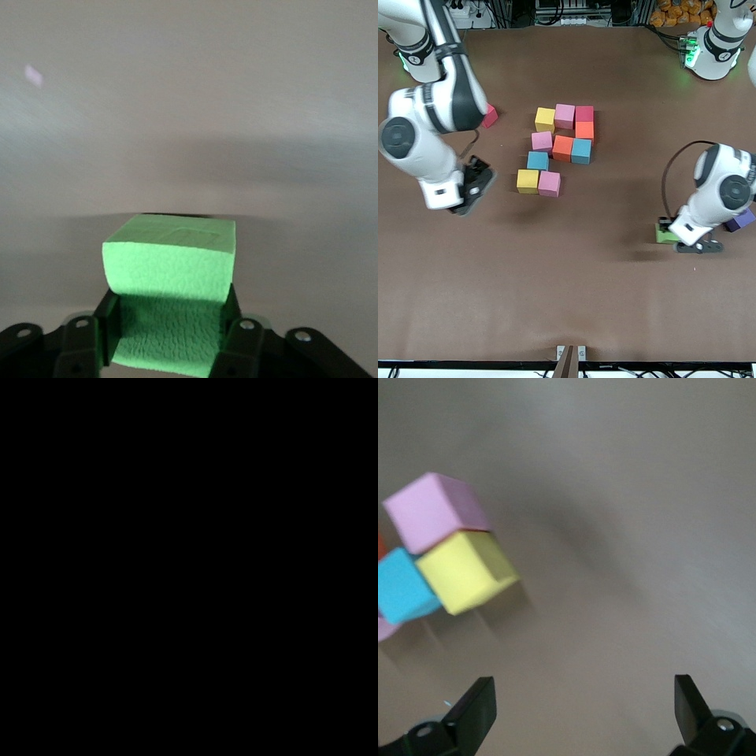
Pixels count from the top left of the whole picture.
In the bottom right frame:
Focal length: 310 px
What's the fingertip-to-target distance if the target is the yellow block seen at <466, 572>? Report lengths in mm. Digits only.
197

